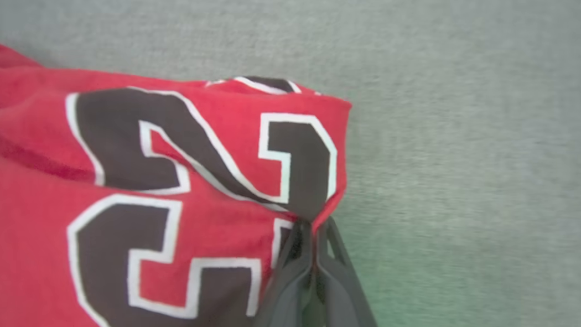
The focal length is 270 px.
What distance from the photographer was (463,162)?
0.12m

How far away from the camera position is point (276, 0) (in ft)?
0.52

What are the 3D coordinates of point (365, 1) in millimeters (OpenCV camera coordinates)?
(42, -91, 154)

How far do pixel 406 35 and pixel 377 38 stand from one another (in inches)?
0.64

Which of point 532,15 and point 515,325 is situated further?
point 532,15

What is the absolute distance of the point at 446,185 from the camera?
0.12 m

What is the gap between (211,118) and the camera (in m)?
0.11

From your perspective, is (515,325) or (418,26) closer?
(515,325)

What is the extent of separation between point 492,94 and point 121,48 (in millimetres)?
196

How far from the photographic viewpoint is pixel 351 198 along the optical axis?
0.12 m

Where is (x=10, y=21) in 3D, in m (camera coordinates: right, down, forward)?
(-0.166, -0.084, 0.166)

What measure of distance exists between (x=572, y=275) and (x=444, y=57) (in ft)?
0.39

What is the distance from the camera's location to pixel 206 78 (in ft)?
0.47

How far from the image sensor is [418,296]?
0.371 feet

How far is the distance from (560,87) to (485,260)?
0.10m

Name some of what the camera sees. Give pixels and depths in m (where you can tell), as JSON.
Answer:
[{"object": "shirt", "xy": [36, 226]}, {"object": "counter", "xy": [508, 143], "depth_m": 0.127}]

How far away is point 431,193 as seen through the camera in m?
0.12
